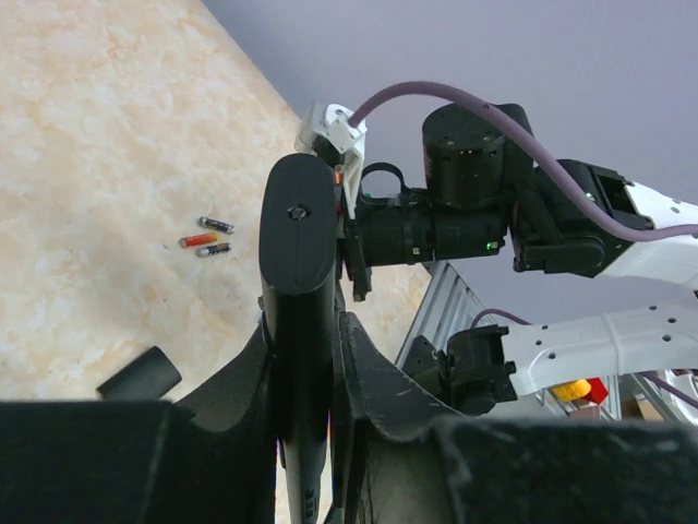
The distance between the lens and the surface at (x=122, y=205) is 18 inches.
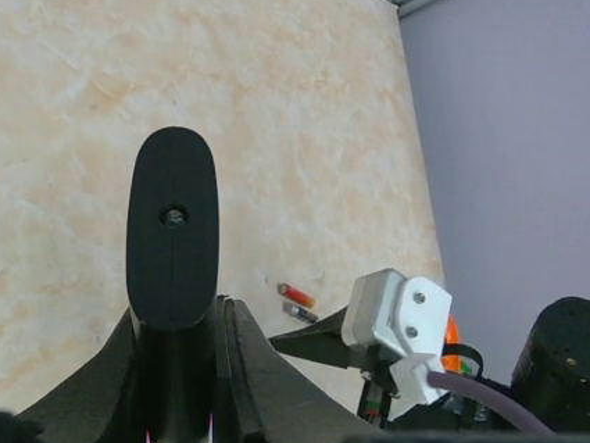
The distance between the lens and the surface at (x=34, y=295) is 14 inches.
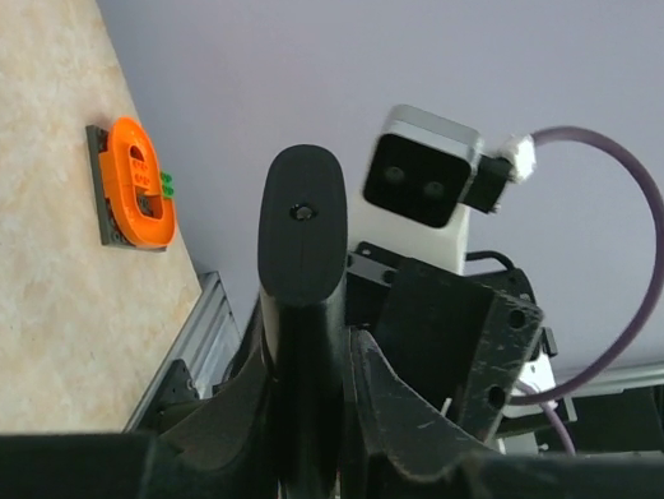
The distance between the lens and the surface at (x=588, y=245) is 32 inches.
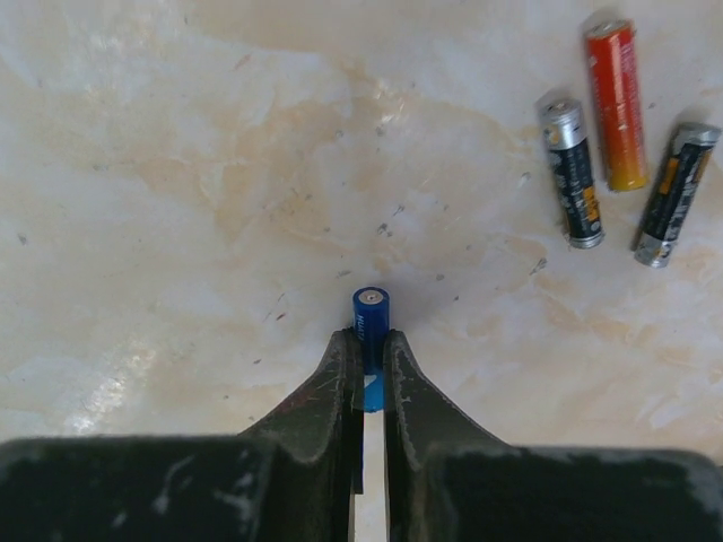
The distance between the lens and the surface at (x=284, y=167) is 5 inches.
